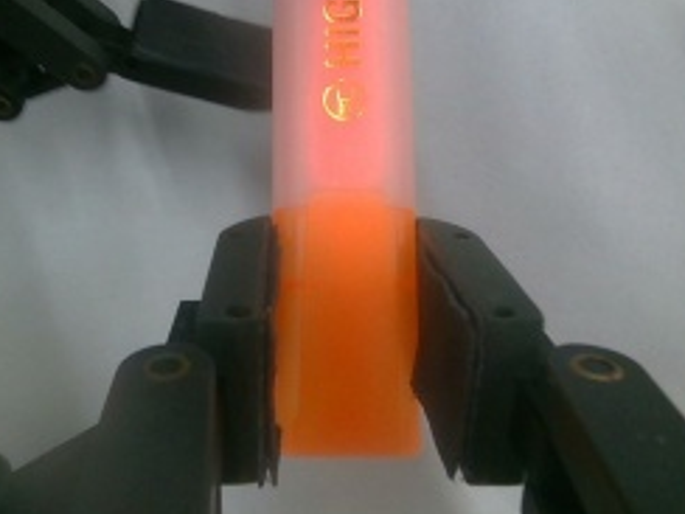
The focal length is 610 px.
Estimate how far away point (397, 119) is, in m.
0.086
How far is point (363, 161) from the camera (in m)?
0.084
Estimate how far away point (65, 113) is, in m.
0.184
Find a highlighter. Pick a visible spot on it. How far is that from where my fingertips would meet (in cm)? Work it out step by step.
Where the fingertips would meet: at (336, 265), depth ≈ 11.2 cm
Highlighter: at (343, 313), depth ≈ 8.1 cm
Forward = object depth − fingertip depth = 8.1 − 11.2 = -3.1 cm
Right of the fingertips ≈ -0.1 cm
Down from the fingertips ≈ 0.5 cm
Straight-line distance = √(forward² + right² + down²) = √((-3.1)² + (-0.1)² + 0.5²) = 3.1 cm
